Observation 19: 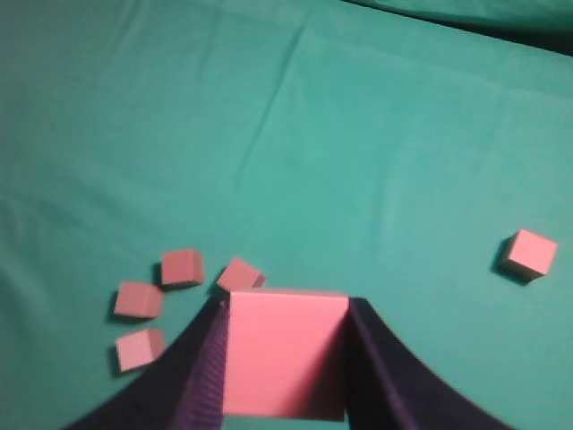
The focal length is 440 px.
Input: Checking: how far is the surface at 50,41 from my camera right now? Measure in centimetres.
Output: Roughly 59.4cm.
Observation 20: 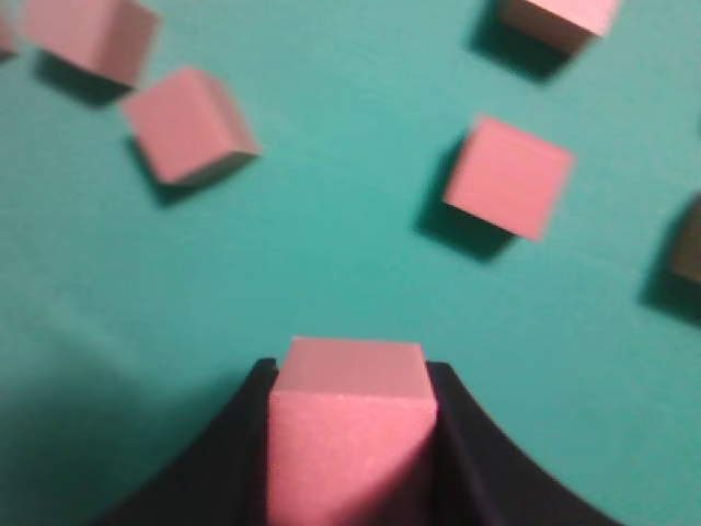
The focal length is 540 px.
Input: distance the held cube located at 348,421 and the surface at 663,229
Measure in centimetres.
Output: Roughly 15.1cm.
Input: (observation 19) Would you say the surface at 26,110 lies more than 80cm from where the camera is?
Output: Nope.
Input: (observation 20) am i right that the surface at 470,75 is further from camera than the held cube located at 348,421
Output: Yep.
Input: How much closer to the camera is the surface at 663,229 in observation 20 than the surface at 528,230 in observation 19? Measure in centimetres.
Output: 21.6cm.
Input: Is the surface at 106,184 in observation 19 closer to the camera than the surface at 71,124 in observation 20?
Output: Nope.
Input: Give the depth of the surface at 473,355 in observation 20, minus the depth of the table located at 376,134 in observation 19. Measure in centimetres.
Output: -25.8cm.
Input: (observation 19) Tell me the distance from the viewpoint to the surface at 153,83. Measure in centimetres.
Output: Roughly 54.0cm.
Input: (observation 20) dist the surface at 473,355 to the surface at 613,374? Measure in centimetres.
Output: Roughly 5.1cm.
